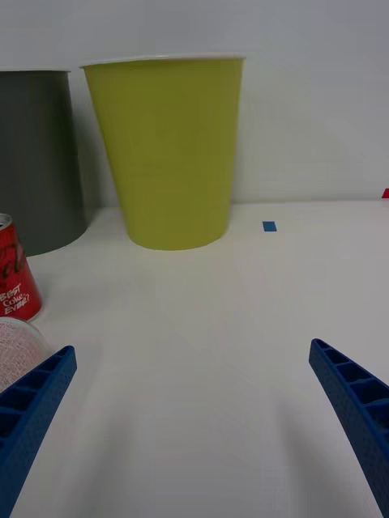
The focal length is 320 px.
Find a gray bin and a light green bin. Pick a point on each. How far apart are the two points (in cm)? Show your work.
Gray bin: at (37, 159), depth ≈ 40.0 cm
Light green bin: at (169, 150), depth ≈ 36.8 cm
Gap across the image ≈ 17.0 cm
Depth gap = 40.0 - 36.8 = 3.2 cm
Straight-line distance = sqrt(gap across the image^2 + depth gap^2) = sqrt(17.0^2 + 3.2^2) = 17.3 cm
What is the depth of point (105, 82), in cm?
33.8
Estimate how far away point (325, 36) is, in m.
0.45
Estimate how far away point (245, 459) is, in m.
0.20
